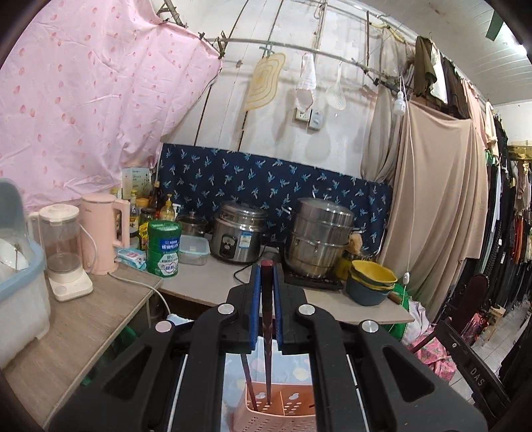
Q: If I drew a straight line from the counter at (206, 282) to the rice cooker at (238, 233), how long would it be? I need it in centimetres. No need to be exact.
A: 26 centimetres
Q: need width of the rice cooker at (238, 233)
I need it in centimetres. No need to be exact.
A: 22 centimetres
Q: Is the rice cooker at (238, 233) nearer to the camera than the counter at (206, 282), or the other way round?
A: The counter
Q: Where along the depth axis is the pink kettle at (101, 233), counting from the camera? I need it in centimetres. No need to be exact.
A: 47 centimetres
Q: Of the steel steamer pot at (318, 236) and the green tin at (164, 248), which one is farther from the camera?
A: The steel steamer pot
